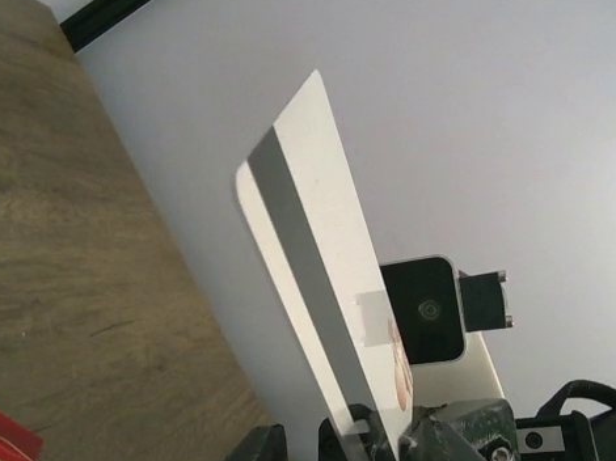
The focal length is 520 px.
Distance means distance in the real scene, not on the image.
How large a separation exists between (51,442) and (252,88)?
0.526m

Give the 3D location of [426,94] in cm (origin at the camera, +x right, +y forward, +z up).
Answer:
(16.0, 69.1, 18.1)

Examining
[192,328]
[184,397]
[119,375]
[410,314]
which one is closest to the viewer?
[410,314]

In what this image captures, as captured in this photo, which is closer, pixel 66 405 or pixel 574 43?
pixel 66 405

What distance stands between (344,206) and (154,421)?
450 millimetres

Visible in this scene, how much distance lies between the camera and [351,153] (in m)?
0.713

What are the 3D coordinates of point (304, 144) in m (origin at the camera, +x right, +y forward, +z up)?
(0.000, 0.081, 0.013)

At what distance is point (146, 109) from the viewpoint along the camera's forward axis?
30.99 inches

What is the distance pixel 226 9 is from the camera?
2.503 ft

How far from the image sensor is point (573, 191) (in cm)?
64.5

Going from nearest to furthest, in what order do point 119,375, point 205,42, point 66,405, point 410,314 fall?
point 410,314 < point 66,405 < point 119,375 < point 205,42

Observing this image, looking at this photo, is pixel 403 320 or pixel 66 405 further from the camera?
pixel 66 405

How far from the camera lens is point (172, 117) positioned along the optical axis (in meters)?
0.777

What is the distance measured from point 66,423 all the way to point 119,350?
0.346 ft

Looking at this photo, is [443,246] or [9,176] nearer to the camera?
[9,176]

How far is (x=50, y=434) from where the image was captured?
376 millimetres

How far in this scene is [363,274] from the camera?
4.09 inches

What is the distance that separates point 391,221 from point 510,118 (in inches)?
8.13

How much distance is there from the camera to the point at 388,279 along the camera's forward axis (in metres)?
0.204

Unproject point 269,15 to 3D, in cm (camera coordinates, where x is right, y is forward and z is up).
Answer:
(-5.3, 74.7, 30.1)

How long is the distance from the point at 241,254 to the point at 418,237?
0.251m

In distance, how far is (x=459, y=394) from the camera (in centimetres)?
19.6

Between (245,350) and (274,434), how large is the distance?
0.671 metres
